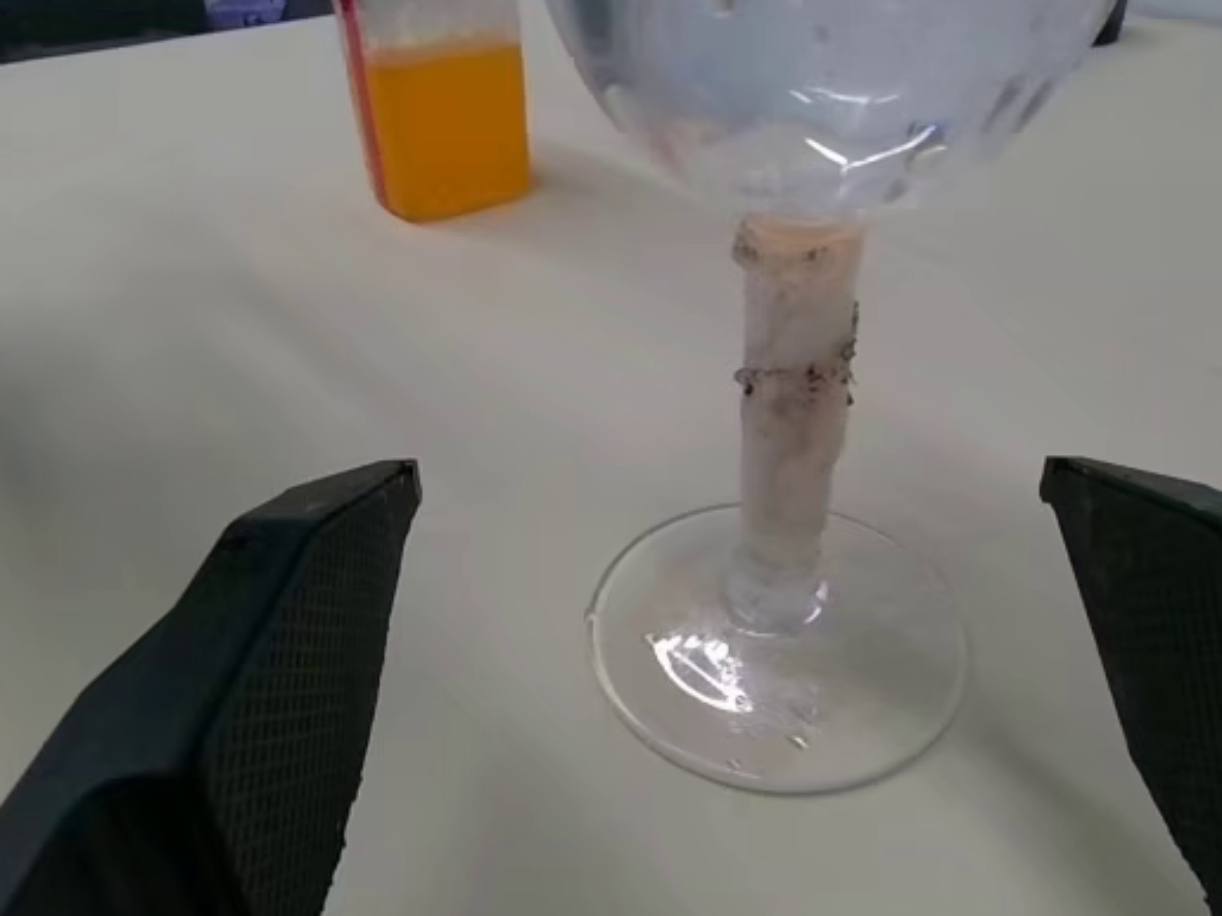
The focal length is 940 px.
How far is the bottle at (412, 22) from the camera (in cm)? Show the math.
Actual size ≈ 6.2 cm
Edges: (344, 27), (517, 16)
Size in pixels = sqrt((517 - 344)^2 + (27 - 16)^2) = 173 px
Distance = focal length * actual size / size in pixels = 940 * 6.2 / 173 = 33.7 cm
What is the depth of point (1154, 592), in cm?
8.2
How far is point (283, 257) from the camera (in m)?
0.342
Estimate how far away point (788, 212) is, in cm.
11.7
